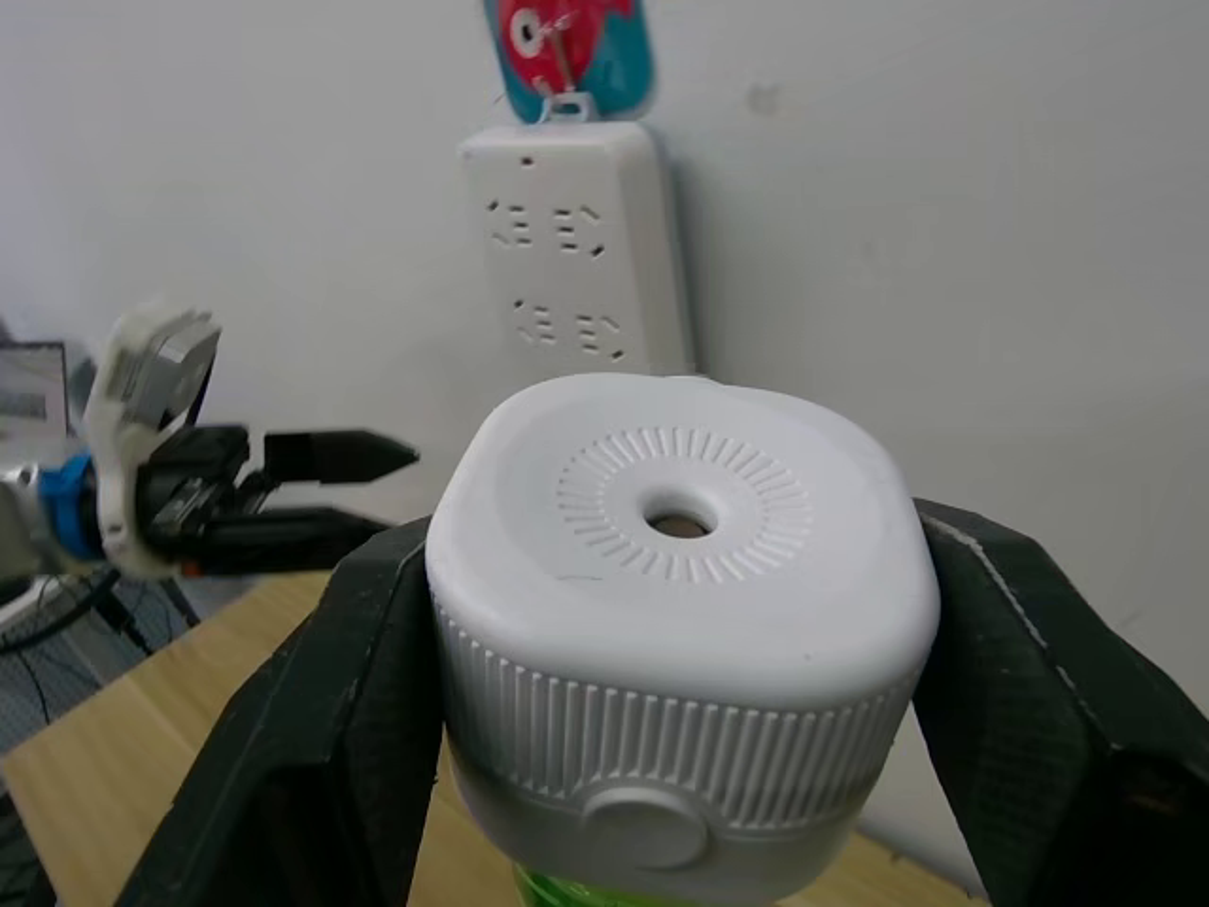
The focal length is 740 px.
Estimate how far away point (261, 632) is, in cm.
62.9
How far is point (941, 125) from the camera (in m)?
0.199
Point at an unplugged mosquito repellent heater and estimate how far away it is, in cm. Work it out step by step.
Pixel: (682, 577)
Edges: (431, 588), (913, 685)
Size in the image = √((913 − 431)² + (685 − 588)²) = 492 px
Actual size ≈ 4.7 cm
Distance = focal length × actual size ÷ size in the image = 740 × 4.7 ÷ 492 = 7.1 cm
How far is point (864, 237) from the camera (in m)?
0.229
